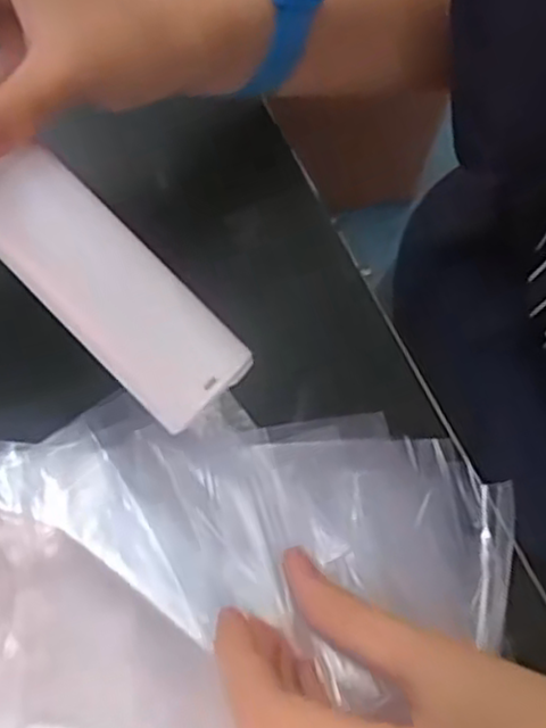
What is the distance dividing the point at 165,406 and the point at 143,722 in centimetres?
9.9

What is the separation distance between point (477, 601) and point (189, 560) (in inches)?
3.97

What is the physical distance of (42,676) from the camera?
253mm

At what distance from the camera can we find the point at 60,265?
9.26 inches

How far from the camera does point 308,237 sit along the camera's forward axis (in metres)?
0.352

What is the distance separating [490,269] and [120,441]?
0.617ft

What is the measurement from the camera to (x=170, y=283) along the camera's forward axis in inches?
9.47

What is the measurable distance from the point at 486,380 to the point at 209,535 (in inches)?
6.54

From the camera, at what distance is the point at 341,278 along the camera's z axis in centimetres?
35.6

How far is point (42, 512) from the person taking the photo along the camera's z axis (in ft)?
0.969

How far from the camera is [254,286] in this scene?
0.349 m

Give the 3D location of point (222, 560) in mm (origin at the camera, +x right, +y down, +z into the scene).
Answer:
(-20, 69, 297)

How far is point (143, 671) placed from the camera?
0.873ft

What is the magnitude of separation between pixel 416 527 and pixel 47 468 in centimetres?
13.8

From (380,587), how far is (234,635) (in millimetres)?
78

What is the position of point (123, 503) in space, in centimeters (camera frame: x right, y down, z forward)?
(-5.7, 5.0, 30.0)

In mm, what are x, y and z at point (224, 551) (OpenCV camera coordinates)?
(-19, 66, 299)

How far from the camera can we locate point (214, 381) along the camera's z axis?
23.4cm
